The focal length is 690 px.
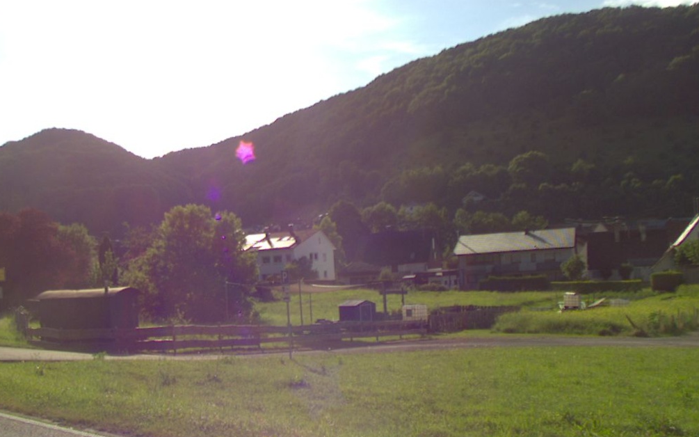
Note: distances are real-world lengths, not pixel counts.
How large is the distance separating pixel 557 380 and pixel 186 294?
118 feet

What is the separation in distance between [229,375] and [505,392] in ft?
18.4

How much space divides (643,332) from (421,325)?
10.9 m

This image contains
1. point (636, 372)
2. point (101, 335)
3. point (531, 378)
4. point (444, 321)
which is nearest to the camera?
point (531, 378)

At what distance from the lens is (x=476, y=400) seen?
11625 mm

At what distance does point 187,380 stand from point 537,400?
6.71 m

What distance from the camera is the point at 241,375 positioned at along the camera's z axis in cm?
1455

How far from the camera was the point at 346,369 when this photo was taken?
1756cm

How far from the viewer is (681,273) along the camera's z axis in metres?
75.7

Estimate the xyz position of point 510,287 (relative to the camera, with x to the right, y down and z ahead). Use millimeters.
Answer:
(17622, 7676, 81759)

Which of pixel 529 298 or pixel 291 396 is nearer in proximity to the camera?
pixel 291 396

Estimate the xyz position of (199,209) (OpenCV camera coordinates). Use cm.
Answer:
(-1177, -79, 5349)

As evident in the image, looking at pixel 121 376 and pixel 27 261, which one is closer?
pixel 121 376

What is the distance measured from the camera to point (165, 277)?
1953 inches

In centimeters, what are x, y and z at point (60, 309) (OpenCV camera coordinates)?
(-1046, 314, 2372)

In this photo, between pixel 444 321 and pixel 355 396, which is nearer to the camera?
pixel 355 396

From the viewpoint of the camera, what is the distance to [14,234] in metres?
61.7

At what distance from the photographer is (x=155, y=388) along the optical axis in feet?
42.2

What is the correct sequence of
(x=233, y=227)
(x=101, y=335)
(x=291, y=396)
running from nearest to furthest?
(x=291, y=396) < (x=101, y=335) < (x=233, y=227)

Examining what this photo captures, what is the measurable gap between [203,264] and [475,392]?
38151 mm

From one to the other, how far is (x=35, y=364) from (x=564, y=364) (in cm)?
1407

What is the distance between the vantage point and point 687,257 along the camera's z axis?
86.5 metres

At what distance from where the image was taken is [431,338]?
1366 inches
